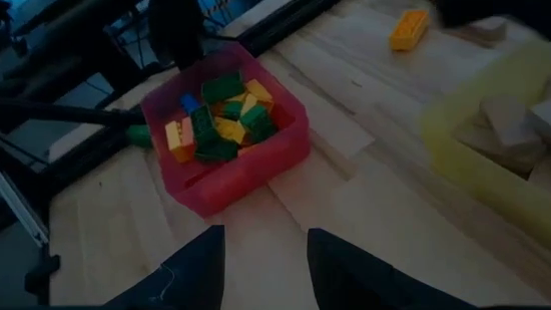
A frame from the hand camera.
The green studded brick at [223, 86]: nearer than 20 cm to the end effector's fingertips?
Answer: nope
How far left or right of the fingertips is the yellow tray at [515, 75] in centimetres?
Answer: right 26.6 cm
How far above or below the gripper's pointing line does the yellow tray at [515, 75] sit in the in-hand camera in centimetres?
Answer: up 4.2 cm
Determine if the end effector, advanced 60 cm along its pointing direction, would still be short of the yellow tray at [515, 75].
Answer: nope
